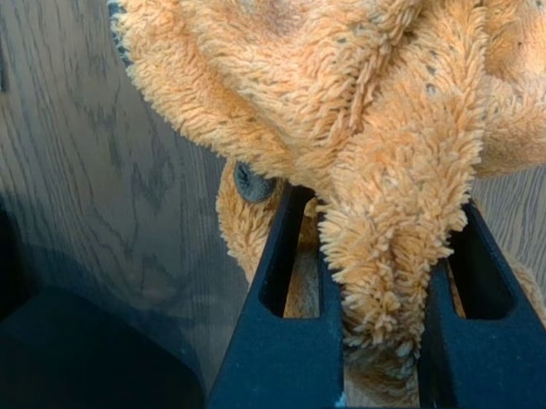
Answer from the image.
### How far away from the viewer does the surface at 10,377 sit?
353 millimetres

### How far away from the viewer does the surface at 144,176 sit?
470 millimetres

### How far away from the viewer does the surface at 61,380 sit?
398 millimetres

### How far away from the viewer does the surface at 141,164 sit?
465 millimetres

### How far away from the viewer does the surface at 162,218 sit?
487 millimetres

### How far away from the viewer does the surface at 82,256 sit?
527 millimetres

